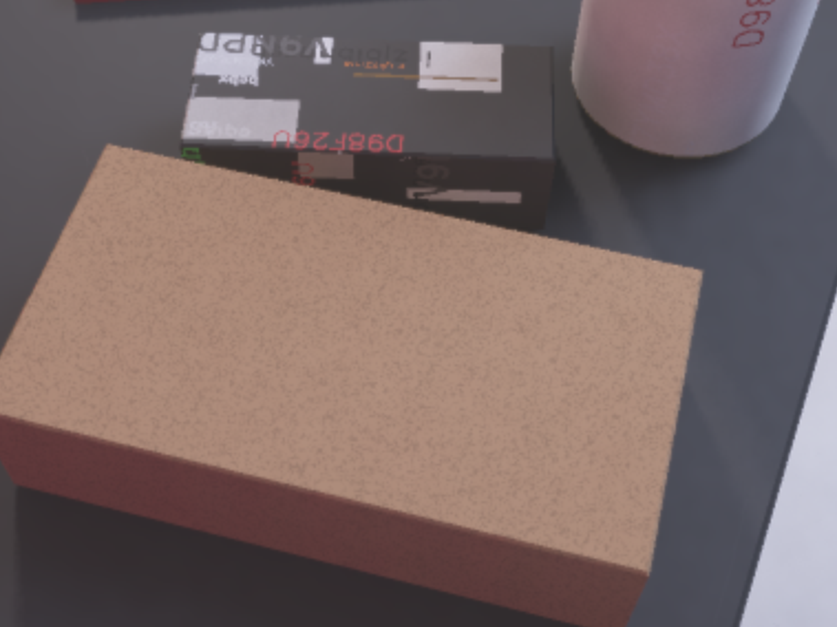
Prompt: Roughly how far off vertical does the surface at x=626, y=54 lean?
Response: 0 degrees

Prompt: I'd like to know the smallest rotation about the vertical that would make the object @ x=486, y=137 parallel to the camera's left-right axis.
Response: 2 degrees

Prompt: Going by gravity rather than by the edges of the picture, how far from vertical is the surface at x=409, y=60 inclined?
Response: 90 degrees

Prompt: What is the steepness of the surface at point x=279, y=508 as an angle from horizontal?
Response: 90 degrees

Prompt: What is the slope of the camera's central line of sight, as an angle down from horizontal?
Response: 56 degrees

